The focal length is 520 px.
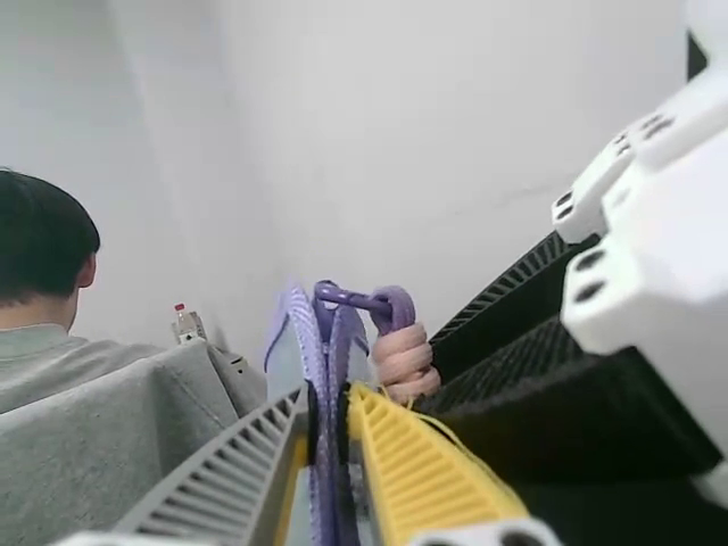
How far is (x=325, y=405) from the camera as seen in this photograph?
128 millimetres

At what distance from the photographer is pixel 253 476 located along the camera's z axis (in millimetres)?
87
